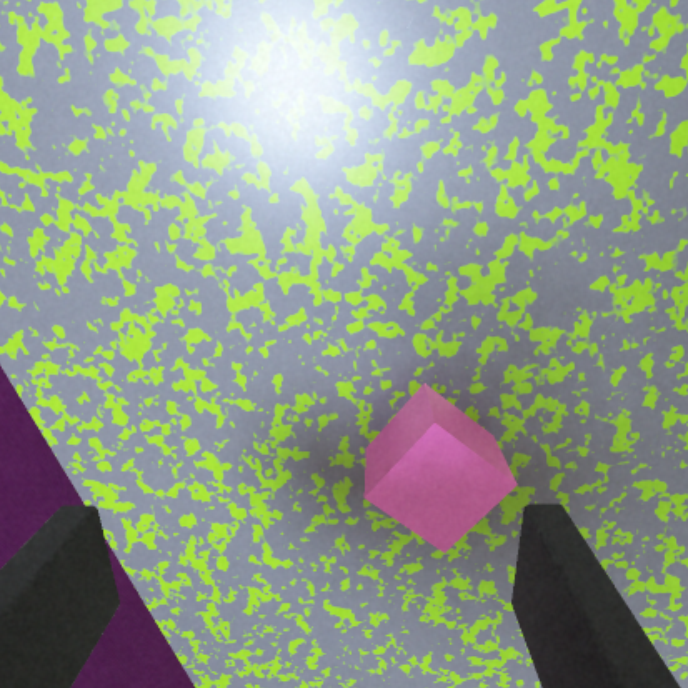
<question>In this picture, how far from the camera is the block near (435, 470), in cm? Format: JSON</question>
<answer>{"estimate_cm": 17.3}</answer>
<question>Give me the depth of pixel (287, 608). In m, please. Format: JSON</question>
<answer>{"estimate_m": 0.243}</answer>
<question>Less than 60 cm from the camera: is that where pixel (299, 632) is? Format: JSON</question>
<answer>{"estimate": true}</answer>
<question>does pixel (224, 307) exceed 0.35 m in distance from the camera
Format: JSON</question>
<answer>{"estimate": false}</answer>
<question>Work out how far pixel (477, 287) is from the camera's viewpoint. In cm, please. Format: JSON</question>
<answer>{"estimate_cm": 19.4}</answer>
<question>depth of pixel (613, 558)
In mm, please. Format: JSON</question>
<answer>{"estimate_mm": 224}</answer>
